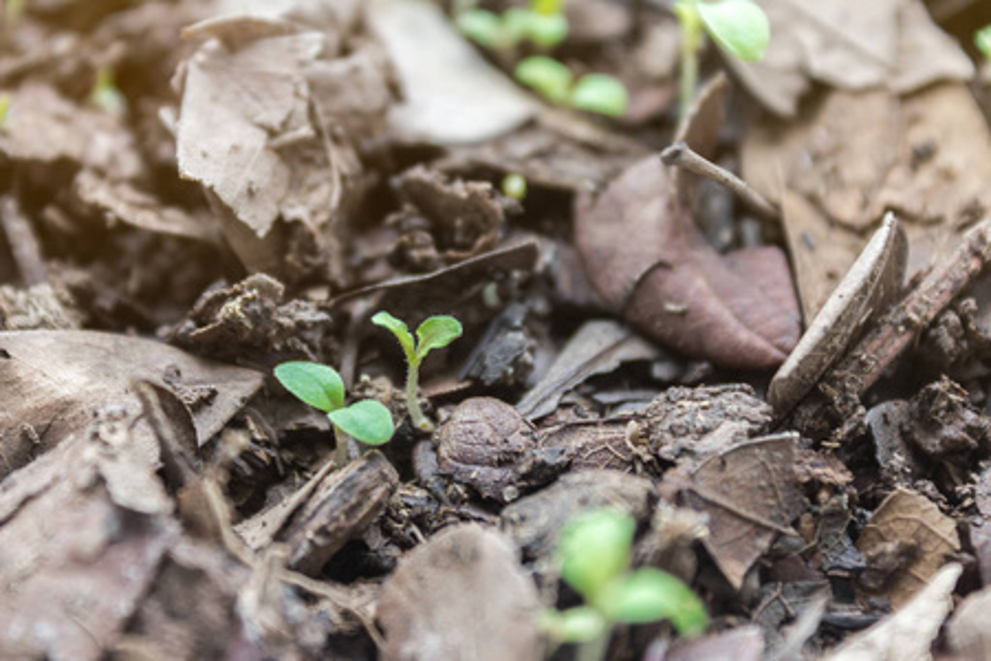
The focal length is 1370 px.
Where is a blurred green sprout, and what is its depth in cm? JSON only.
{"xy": [571, 89], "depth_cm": 29.5}
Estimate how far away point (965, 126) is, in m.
0.265
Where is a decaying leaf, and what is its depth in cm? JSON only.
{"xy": [278, 131], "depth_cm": 25.3}
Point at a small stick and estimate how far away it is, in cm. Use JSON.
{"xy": [719, 177], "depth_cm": 24.7}
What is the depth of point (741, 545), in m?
0.208
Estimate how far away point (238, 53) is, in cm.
25.8
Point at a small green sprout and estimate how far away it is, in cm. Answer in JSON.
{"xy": [419, 353], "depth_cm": 22.9}
